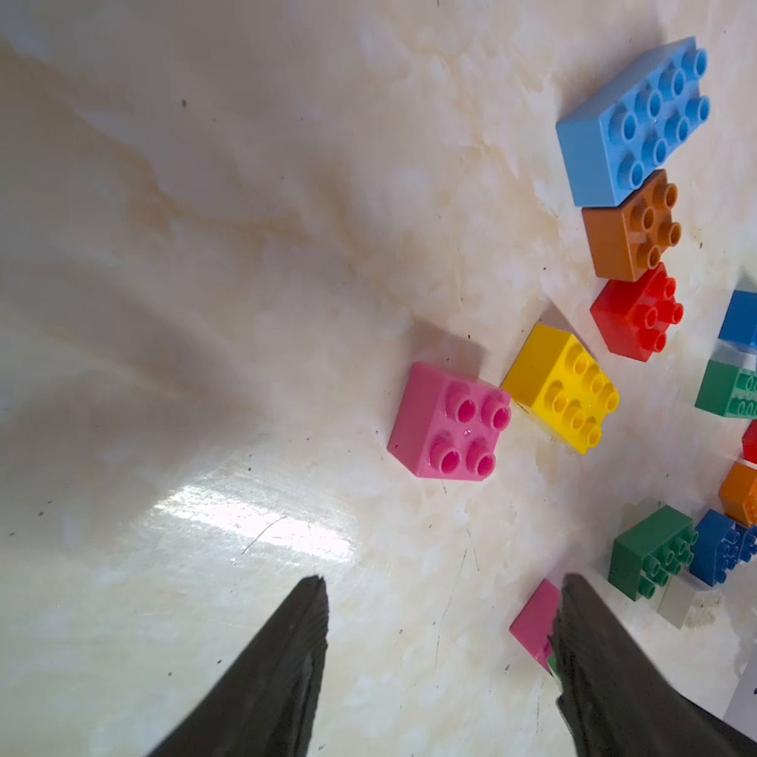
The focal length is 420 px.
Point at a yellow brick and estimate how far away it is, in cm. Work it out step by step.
Position in the image: (556, 382)
Edges: (535, 419), (591, 358)
Span in pixels = sqrt((591 - 535)**2 + (419 - 358)**2) = 83 px
Physical span ~ 3.1 cm
Distance from the camera = focal length * physical span / span in pixels = 420 * 3.1 / 83 = 15.7 cm
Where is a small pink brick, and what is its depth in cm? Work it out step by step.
Position in the image: (455, 414)
Edges: (434, 477), (466, 377)
Span in pixels = sqrt((466 - 434)**2 + (477 - 377)**2) = 105 px
Physical span ~ 3.0 cm
Distance from the camera = focal length * physical span / span in pixels = 420 * 3.0 / 105 = 12.0 cm
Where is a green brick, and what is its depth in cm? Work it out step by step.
Position in the image: (653, 550)
Edges: (613, 585), (691, 519)
Span in pixels = sqrt((691 - 613)**2 + (585 - 519)**2) = 102 px
Physical span ~ 6.8 cm
Distance from the camera = focal length * physical span / span in pixels = 420 * 6.8 / 102 = 28.0 cm
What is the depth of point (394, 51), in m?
0.113
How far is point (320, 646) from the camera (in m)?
0.093
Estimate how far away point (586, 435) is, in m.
0.175
